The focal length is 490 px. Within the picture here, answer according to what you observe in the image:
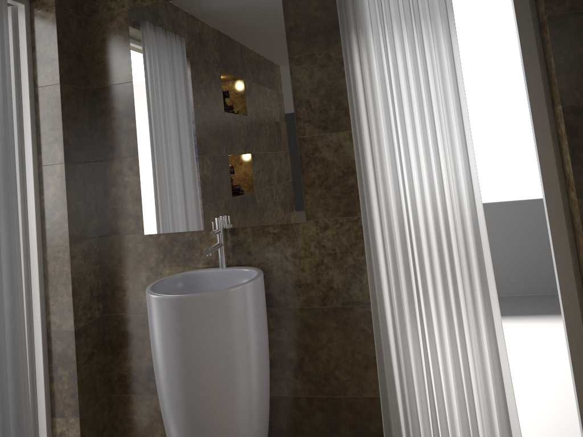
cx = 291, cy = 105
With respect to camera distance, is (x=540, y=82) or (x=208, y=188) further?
(x=208, y=188)

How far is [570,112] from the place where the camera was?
1882 millimetres

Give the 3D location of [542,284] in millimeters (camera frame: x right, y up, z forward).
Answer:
(2126, -1518, 4162)

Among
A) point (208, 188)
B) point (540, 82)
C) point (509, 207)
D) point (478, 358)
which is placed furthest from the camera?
point (509, 207)

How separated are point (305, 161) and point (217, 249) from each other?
53cm

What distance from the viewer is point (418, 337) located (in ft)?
6.27

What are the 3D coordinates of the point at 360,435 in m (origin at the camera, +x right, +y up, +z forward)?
(0.28, -1.33, 1.98)

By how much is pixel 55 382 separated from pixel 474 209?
1.90m

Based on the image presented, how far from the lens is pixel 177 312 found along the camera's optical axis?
1733 mm

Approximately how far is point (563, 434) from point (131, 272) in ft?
6.89

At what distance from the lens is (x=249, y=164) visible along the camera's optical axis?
2171 millimetres

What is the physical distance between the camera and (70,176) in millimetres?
2207

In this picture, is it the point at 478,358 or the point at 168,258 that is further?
the point at 168,258

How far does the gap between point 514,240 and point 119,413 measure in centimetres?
337

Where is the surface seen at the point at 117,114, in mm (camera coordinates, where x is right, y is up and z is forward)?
(-834, -44, 2360)

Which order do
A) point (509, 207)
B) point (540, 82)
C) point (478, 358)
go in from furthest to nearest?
1. point (509, 207)
2. point (540, 82)
3. point (478, 358)

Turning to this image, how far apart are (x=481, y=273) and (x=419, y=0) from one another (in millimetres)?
1110

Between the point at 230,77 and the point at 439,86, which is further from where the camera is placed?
the point at 230,77

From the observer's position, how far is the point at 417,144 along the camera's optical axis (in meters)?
1.99

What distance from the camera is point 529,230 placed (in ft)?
13.8

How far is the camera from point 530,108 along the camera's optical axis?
2.01 metres

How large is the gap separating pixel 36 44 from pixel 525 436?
9.41 feet

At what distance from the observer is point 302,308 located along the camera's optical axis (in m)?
2.07
